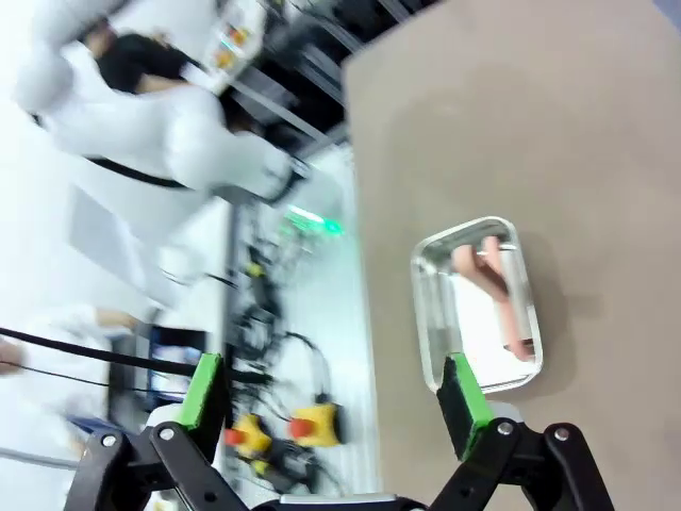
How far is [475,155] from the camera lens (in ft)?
1.629

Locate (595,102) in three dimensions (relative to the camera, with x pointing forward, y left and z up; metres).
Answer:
(0.387, -0.325, 0.206)

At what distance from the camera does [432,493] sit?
1.321 ft

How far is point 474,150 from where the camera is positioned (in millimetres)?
501

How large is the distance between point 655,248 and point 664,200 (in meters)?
0.057

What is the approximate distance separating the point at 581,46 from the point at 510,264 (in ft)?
1.155

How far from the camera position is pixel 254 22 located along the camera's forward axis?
166.9cm

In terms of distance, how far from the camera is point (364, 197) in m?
0.618

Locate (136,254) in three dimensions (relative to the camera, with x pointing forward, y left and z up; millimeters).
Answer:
(1094, 644, 28)

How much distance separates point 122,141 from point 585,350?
76.5 centimetres

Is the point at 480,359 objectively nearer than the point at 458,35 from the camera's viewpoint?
Yes

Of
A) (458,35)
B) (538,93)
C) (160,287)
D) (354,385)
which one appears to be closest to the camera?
(538,93)

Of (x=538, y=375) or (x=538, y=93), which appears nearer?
(x=538, y=375)

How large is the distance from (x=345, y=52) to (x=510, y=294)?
2.069 meters

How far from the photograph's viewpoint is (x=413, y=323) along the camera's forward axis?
1.632 feet

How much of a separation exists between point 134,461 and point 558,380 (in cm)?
39.8

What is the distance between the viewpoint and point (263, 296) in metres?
0.913

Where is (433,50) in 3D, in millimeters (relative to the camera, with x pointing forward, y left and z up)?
(601, -164, 380)

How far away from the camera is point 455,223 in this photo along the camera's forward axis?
492 millimetres

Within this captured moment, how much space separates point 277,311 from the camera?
36.54 inches

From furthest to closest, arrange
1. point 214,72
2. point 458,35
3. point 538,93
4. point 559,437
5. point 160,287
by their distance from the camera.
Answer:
1. point 214,72
2. point 160,287
3. point 458,35
4. point 538,93
5. point 559,437

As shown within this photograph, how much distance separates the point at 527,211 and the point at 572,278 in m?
0.102
